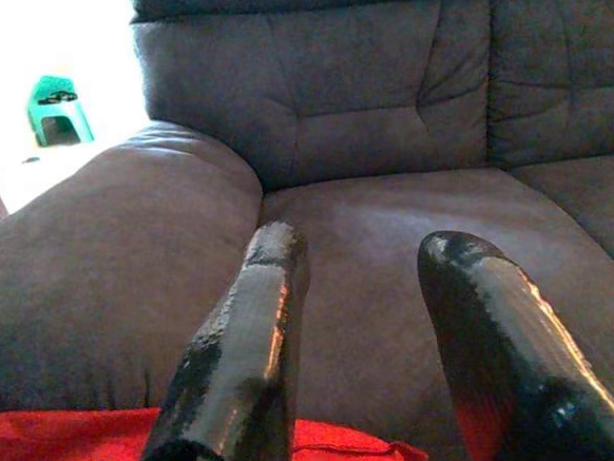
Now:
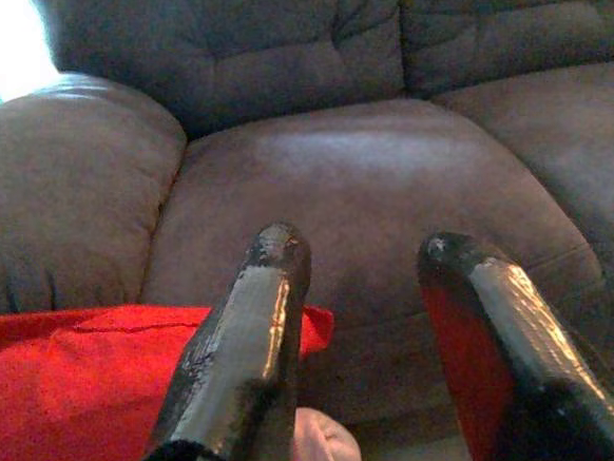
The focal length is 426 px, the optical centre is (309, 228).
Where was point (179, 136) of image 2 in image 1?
[257, 192]
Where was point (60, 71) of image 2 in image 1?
[152, 118]
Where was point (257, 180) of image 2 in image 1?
[338, 261]
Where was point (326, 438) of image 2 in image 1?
out of view
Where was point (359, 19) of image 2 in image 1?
[446, 87]
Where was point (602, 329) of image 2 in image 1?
out of view
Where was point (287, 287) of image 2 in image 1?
on the gripper
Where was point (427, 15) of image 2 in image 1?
[517, 86]
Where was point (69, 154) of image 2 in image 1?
[164, 228]
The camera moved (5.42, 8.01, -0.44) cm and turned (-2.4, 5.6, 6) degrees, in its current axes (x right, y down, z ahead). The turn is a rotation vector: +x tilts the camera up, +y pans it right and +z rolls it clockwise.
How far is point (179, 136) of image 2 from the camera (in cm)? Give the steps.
Match in image 1: (257, 192)
Lens distortion: small
With the camera's turn undone = (257, 192) rotated by (2.4, -5.6, -6) degrees = (209, 181)
Shift in y = 181 - 136 = 45 px
Pixels from centre = 181 - 228 = -47 px
Depth = (focal length * move down - pixels from centre * move ahead) / shift = (426 * 8.01 - (-47) * (-0.44)) / 45 = (3412.26 - 20.68) / 45 = 3391.58 / 45 = 75.4 cm
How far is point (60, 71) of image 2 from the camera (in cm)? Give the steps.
Match in image 1: (152, 118)
Lens distortion: small
With the camera's turn undone = (152, 118) rotated by (2.4, -5.6, -6) degrees = (88, 114)
Shift in y = 114 - 71 = 43 px
Pixels from centre = 114 - 228 = -114 px
Depth = (focal length * move down - pixels from centre * move ahead) / shift = (426 * 8.01 - (-114) * (-0.44)) / 43 = (3412.26 - 50.16) / 43 = 3362.1 / 43 = 78.2 cm
